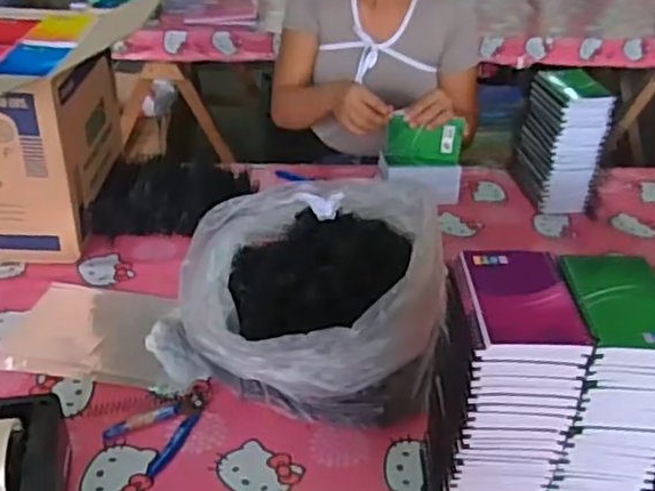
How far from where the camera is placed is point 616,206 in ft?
4.341

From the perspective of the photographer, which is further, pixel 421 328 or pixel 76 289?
pixel 76 289

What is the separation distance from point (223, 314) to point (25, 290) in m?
0.364

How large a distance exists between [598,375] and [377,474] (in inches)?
11.66

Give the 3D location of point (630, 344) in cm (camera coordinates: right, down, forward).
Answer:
(23.8, 7.8, 55.8)

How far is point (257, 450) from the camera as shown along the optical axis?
2.603ft

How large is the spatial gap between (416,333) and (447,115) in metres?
0.546

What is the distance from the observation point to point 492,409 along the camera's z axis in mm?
580

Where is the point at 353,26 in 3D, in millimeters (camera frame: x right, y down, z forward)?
(54, -446, 1450)

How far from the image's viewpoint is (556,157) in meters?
1.225

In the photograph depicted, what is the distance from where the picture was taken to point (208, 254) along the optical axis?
2.962ft

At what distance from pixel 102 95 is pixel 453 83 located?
71.2 centimetres

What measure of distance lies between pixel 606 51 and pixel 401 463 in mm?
1988

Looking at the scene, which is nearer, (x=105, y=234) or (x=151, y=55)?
(x=105, y=234)

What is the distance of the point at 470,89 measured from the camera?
147.8cm

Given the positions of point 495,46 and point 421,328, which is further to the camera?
point 495,46

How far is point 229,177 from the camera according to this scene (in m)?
1.292

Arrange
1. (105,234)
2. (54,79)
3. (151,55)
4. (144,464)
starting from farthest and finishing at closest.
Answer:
(151,55) → (105,234) → (54,79) → (144,464)

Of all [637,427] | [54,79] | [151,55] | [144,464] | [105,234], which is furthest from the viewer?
[151,55]

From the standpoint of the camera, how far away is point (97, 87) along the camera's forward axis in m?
1.137

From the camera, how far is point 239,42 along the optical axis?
227.3 centimetres

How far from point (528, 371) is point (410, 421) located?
0.299 meters

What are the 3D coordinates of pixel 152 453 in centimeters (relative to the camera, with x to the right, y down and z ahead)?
(-19.3, 23.0, 78.9)
